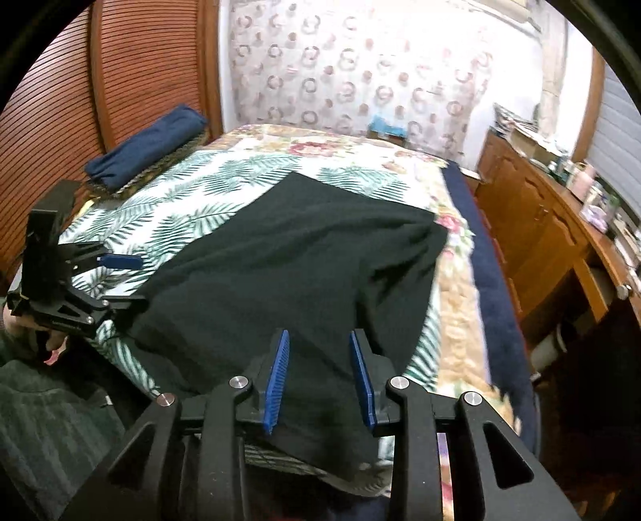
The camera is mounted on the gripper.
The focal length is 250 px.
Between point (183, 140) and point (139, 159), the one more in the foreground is point (139, 159).
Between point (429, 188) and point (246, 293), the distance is 1.018 meters.
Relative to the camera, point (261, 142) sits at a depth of 1.205 meters.
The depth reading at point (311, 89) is 1.636 meters.
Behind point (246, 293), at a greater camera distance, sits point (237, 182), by 0.185 meters.
